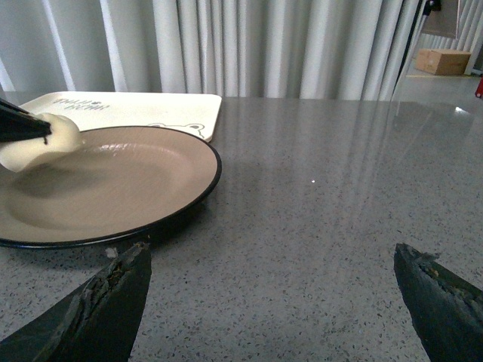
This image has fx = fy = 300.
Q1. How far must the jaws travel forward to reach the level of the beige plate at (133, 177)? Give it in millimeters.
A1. 216

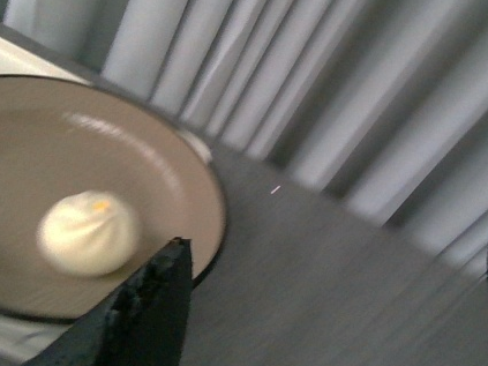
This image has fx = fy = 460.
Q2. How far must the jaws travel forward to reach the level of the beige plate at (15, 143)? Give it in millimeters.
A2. 228

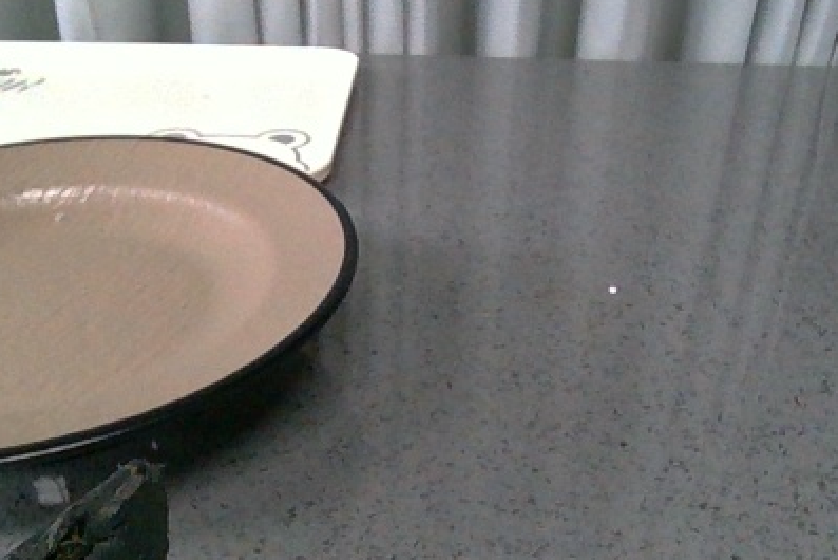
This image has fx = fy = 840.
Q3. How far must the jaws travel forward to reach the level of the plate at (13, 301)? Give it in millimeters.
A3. 200

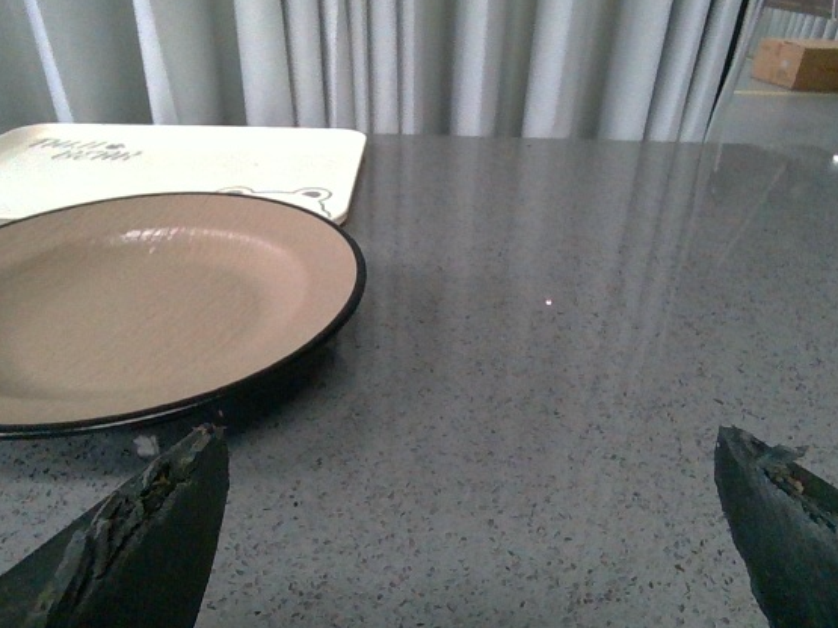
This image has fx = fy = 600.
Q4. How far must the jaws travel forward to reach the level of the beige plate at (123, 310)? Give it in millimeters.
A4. 200

